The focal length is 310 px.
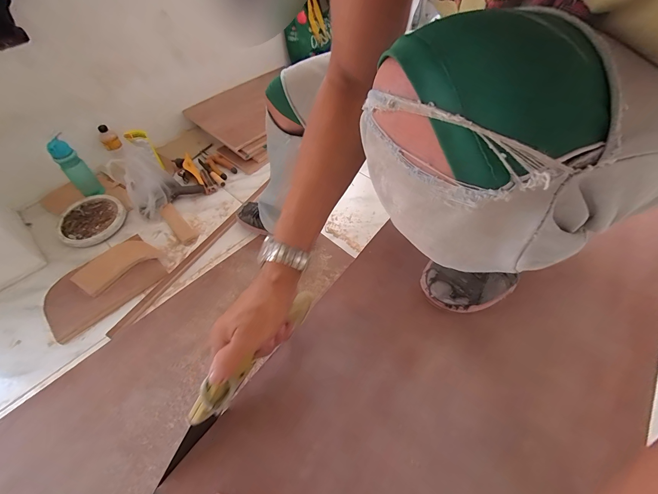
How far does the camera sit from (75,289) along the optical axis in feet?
2.757

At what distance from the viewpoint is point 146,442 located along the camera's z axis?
64.2cm

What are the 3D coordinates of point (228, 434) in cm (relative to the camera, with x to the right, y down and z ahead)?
(-12.2, 22.4, 37.7)

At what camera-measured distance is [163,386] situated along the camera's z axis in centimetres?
70.7

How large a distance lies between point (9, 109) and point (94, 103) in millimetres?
322

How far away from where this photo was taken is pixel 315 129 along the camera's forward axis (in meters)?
0.354

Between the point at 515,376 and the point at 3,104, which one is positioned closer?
the point at 515,376

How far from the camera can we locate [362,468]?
13.90 inches

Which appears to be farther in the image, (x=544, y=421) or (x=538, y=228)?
(x=544, y=421)

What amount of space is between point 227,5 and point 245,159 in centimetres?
76.7

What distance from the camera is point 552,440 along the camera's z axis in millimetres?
370

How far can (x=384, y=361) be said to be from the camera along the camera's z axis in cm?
42.3

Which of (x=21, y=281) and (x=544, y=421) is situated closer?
(x=544, y=421)

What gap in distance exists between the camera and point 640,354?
42.9 centimetres

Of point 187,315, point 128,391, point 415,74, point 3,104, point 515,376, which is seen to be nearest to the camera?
point 415,74

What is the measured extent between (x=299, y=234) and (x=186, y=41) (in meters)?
1.375

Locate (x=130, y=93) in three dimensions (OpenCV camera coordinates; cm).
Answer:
(-76.1, -59.0, 116.0)

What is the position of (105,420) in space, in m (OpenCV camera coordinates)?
(-0.473, 0.365, 0.654)

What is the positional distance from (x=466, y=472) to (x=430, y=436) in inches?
1.85

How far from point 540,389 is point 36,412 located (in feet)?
3.137

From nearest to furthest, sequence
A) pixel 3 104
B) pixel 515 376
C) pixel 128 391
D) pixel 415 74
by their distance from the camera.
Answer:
pixel 415 74 → pixel 515 376 → pixel 128 391 → pixel 3 104

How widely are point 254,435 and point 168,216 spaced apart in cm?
86.2

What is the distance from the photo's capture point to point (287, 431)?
0.381 m
